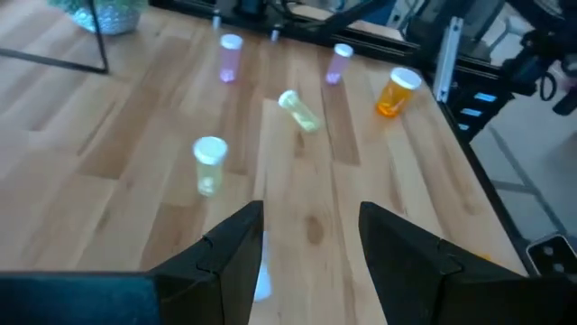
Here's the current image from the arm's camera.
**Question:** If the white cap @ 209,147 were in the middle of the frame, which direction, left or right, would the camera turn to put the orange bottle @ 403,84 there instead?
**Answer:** right

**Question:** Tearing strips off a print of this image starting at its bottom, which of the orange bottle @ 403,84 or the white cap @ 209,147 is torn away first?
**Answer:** the white cap

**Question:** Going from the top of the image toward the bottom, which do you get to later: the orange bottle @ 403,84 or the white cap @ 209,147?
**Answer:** the white cap

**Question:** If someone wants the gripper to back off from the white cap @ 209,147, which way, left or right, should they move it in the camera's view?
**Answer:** right

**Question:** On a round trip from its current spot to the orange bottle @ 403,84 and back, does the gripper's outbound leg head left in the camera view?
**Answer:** no

